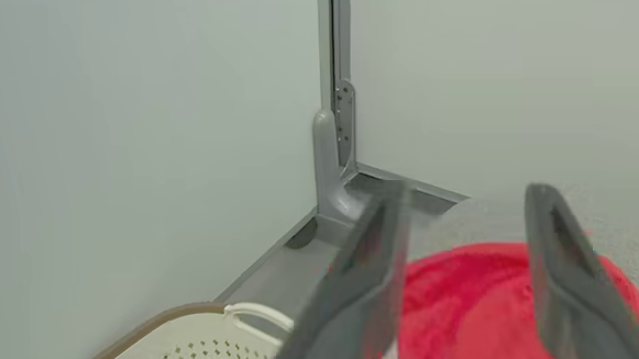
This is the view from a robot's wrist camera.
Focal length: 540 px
**Question:** Along the viewing direction, how far away is the spot at column 87, row 134?
Options: 284 millimetres | 927 millimetres | 513 millimetres | 157 millimetres
**Answer:** 513 millimetres

**Question:** Along the viewing direction, how far away is the spot at column 56, row 240?
Options: 520 millimetres | 3129 millimetres | 1720 millimetres | 946 millimetres
**Answer:** 520 millimetres

**Question:** What's the as-the-crow-flies distance from the spot at column 334, row 234 to the spot at column 56, row 240?
Options: 293 millimetres | 461 millimetres
**Answer:** 461 millimetres

**Question:** Is the camera more than 390 millimetres away from the spot at column 4, row 305?
Options: Yes | No
**Answer:** Yes

**Question:** what's the real distance the spot at column 4, row 305 to the spot at column 257, row 7
Options: 1033 millimetres | 376 millimetres | 623 millimetres
**Answer:** 376 millimetres

**Question:** What distance separates the spot at column 87, row 134 from the spot at column 73, row 164?
Options: 6 millimetres | 28 millimetres | 60 millimetres | 13 millimetres
**Answer:** 28 millimetres

**Question:** What's the depth of the spot at column 257, row 7 in this frame?
Options: 1328 millimetres | 637 millimetres
**Answer:** 637 millimetres

